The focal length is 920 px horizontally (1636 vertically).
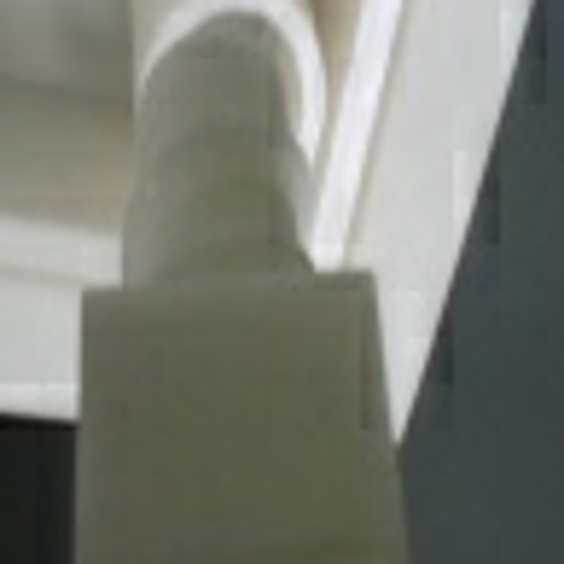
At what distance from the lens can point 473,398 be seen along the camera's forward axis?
23.7 cm

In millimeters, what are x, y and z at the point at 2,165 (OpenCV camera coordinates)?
(-50, -12, 161)

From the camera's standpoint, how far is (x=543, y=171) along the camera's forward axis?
212 mm

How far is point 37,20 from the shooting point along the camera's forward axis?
170mm

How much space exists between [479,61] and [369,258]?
2.9 centimetres

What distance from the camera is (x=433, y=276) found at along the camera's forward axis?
17.8 centimetres

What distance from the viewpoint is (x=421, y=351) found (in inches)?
7.30

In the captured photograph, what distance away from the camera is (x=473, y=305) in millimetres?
225

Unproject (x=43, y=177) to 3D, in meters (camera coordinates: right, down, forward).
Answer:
(-0.043, -0.011, 0.163)

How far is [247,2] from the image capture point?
0.150 m

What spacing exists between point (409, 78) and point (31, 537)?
124 mm

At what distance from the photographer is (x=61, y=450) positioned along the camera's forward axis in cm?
22.1

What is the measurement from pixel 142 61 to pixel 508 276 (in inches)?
4.16

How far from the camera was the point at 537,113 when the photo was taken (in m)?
0.206

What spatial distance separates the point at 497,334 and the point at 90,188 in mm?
109

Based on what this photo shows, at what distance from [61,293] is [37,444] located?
0.202 ft

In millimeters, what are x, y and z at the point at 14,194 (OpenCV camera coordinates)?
(-47, -9, 158)
